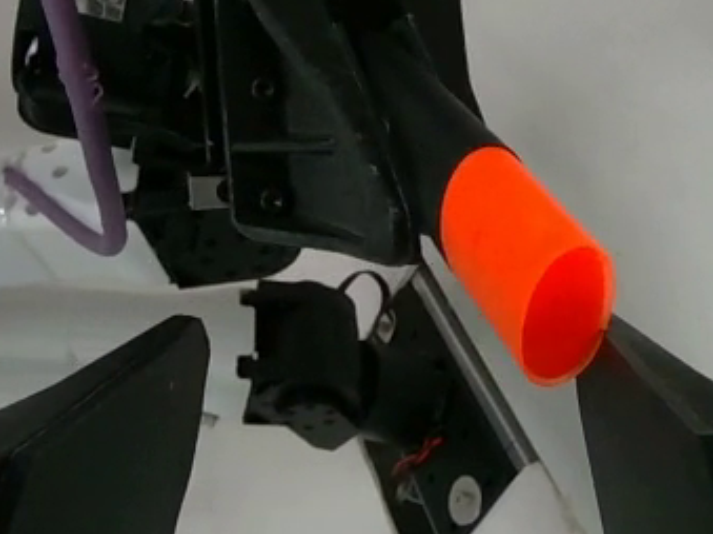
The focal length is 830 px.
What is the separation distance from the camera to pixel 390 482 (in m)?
0.594

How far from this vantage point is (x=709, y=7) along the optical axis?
456 mm

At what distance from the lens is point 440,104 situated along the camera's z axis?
155 mm

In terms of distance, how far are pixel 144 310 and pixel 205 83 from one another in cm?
25.1

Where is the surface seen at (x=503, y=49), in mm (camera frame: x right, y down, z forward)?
(114, -168, 628)

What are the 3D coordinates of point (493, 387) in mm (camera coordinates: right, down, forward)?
(86, 75, 523)

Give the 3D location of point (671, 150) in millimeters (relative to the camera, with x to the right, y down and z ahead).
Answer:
(177, -66, 452)

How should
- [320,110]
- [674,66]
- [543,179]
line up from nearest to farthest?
[320,110], [674,66], [543,179]

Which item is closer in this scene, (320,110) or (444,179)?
(444,179)

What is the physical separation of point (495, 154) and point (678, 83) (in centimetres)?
37.7

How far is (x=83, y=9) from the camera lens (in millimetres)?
277

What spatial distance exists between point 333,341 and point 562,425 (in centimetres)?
14.0

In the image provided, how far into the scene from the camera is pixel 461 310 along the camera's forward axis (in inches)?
22.86

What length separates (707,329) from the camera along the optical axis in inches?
15.77

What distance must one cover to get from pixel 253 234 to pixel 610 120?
351 millimetres

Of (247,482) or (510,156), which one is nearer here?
(510,156)

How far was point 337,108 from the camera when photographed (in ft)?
0.568

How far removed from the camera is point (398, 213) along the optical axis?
0.512ft

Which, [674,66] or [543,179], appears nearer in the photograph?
[674,66]

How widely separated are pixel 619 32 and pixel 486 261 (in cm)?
44.7

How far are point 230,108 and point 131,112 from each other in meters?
0.097

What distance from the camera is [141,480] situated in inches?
4.59

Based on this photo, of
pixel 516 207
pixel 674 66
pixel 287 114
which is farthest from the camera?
pixel 674 66
